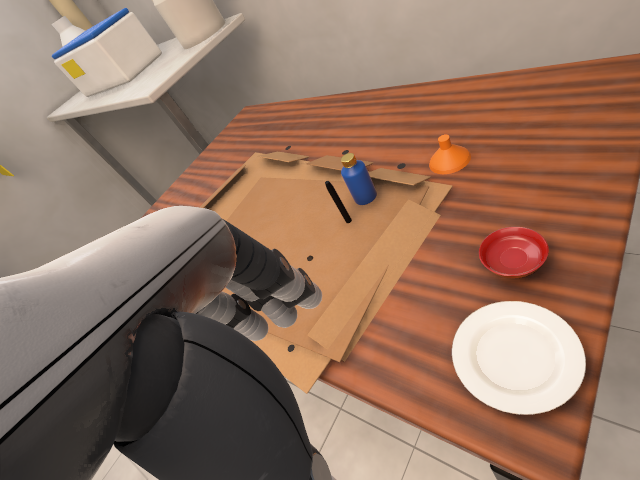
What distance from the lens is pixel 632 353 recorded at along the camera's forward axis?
1.154 meters

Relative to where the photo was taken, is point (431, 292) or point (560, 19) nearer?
point (431, 292)

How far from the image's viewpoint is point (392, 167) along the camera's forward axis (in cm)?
102.4

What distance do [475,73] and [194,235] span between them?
1933mm

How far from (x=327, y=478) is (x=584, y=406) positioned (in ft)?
1.770

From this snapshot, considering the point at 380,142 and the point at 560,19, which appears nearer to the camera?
the point at 380,142

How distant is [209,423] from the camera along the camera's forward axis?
0.095 metres

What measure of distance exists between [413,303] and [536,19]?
1.375m

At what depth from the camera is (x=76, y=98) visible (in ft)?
8.330

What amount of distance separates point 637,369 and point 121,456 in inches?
79.48

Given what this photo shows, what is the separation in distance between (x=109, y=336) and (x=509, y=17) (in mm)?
1854

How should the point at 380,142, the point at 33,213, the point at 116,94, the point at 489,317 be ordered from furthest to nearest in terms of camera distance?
the point at 33,213
the point at 116,94
the point at 380,142
the point at 489,317

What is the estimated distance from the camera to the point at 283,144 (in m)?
1.387

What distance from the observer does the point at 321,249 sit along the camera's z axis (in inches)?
35.87

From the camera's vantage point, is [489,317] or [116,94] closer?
[489,317]

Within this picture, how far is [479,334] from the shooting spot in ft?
2.053

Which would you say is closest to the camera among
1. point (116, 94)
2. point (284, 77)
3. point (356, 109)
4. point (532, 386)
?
point (532, 386)

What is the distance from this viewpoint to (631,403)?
1079 millimetres

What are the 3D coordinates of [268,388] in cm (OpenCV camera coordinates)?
(-1.4, 4.1, 10.7)

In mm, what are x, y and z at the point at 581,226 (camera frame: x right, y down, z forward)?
(463, -24, 680)

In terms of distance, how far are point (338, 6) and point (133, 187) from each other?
206.2cm

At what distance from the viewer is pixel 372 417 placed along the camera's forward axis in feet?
4.478

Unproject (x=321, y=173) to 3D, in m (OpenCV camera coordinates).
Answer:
(0.004, -0.196, 1.130)
